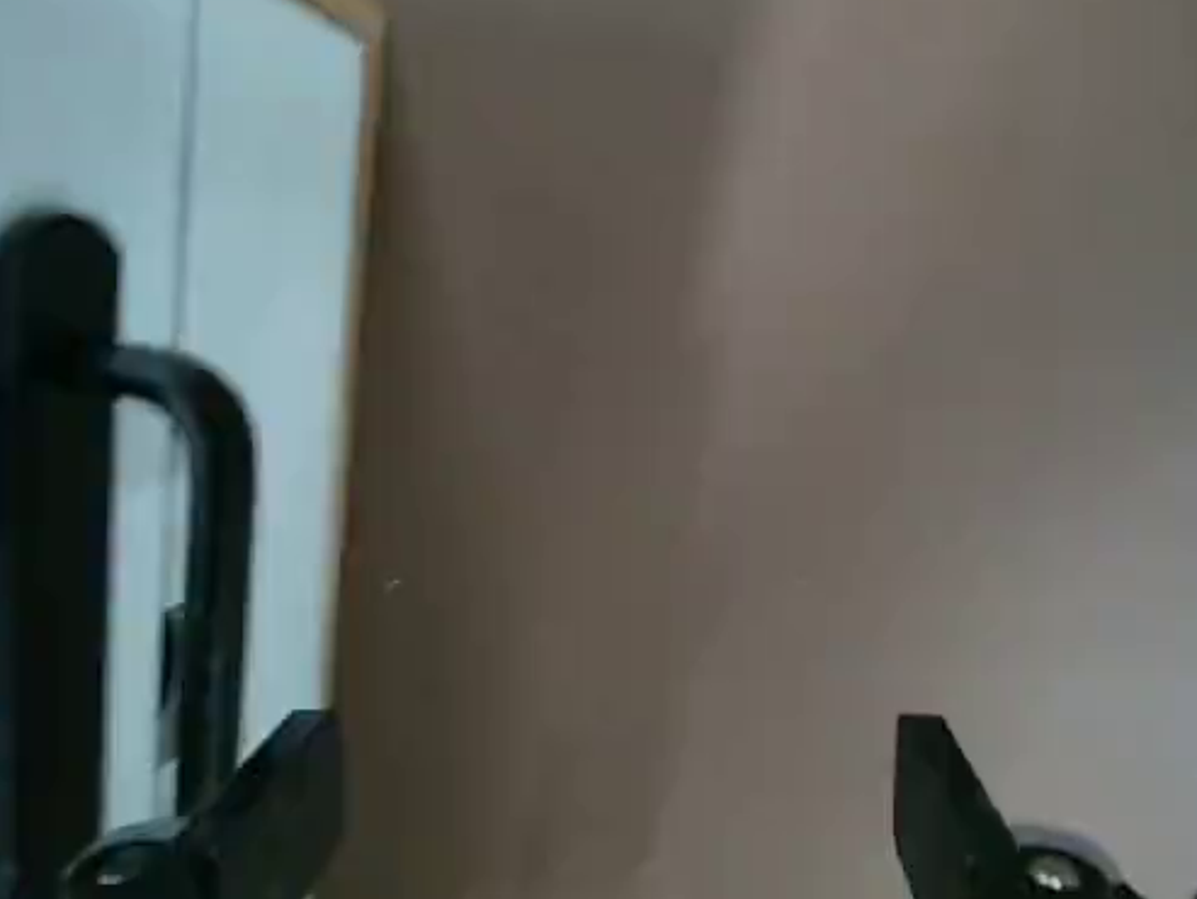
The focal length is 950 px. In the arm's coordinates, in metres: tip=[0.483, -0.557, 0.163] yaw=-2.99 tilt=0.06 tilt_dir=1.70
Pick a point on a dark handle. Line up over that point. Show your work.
Dark handle: at (59, 557)
Spot straight below the gripper: (657, 486)
Offset right in the image: about -0.100 m
Offset up in the image: about 0.025 m, after correcting for the viewing angle (in raw pixels, the point is below the landing spot)
Image right, in the arm's axes = (cos(yaw), sin(yaw)) = (cos(-2.99), sin(-2.99)) = (-0.989, -0.151)
Image up, in the arm's axes = (-sin(yaw), cos(yaw)) = (0.151, -0.989)
Move = offset right * image right + offset up * image up = -0.100 * (-0.989, -0.151) + 0.025 * (0.151, -0.989) = (0.103, -0.010) m
Goal = tip + move = (0.483, -0.557) + (0.103, -0.010) = (0.586, -0.567) m
Distance to move = sqrt(0.103^2 + (-0.010)^2) = 0.103 m
Lined up before the move (within 0.02 m)? 0.103 >= 0.02, so no
